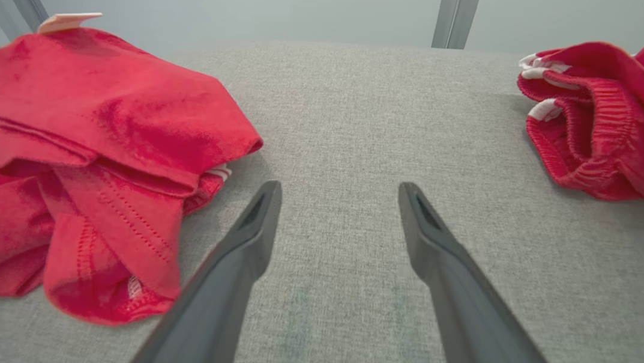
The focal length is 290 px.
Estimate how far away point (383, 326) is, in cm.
13.6
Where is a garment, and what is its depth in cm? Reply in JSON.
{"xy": [619, 124], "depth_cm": 15.0}
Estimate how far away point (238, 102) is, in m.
0.26
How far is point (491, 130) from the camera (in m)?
0.23
